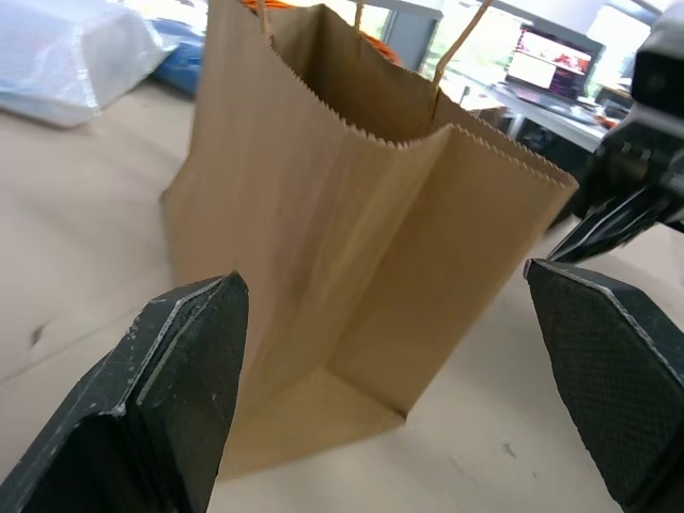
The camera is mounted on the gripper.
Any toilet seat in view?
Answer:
No
The point at x=104, y=325 to the point at x=650, y=328, how far (cm)? A rough figure will do. Number only.
Answer:
22
From this vantage point, how far off is the bag at x=353, y=246 (cm)? A rough figure will do. Number only.
Answer:
12
Which is further off, the point at x=172, y=311 or the point at x=512, y=454?
Answer:
point at x=512, y=454
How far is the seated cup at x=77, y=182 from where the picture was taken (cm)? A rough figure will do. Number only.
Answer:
Seated cup not visible
